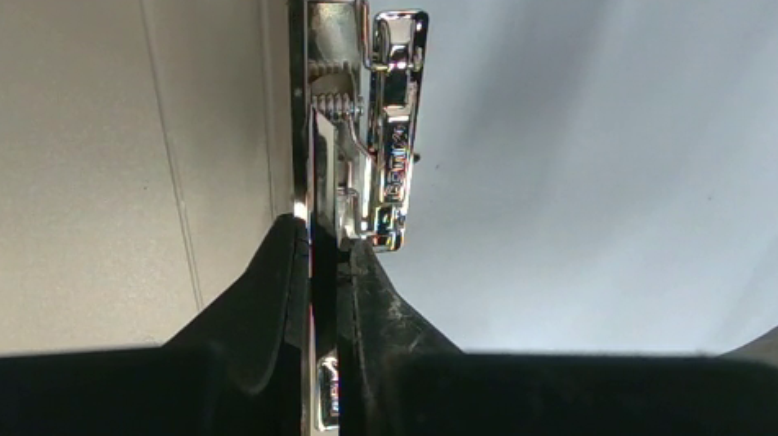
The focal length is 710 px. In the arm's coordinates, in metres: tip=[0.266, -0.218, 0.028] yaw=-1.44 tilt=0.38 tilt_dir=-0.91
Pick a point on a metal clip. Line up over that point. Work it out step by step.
Metal clip: at (380, 126)
Where the gripper would land: (315, 215)
Gap right in the picture ≈ 0.015 m
Gap up in the picture ≈ 0.019 m
Picture right, in the arm's axes = (cos(yaw), sin(yaw)) = (cos(-1.44), sin(-1.44)) = (0.130, -0.991)
Picture up, in the arm's axes = (-sin(yaw), cos(yaw)) = (0.991, 0.130)
Move = gap right * picture right + gap up * picture up = 0.015 * (0.130, -0.991) + 0.019 * (0.991, 0.130) = (0.021, -0.012) m
Goal = tip + move = (0.266, -0.218) + (0.021, -0.012) = (0.287, -0.230) m
Distance to move = sqrt(0.021^2 + (-0.012)^2) = 0.024 m
Already lined up (within 0.02 m)? 0.024 >= 0.02, so no
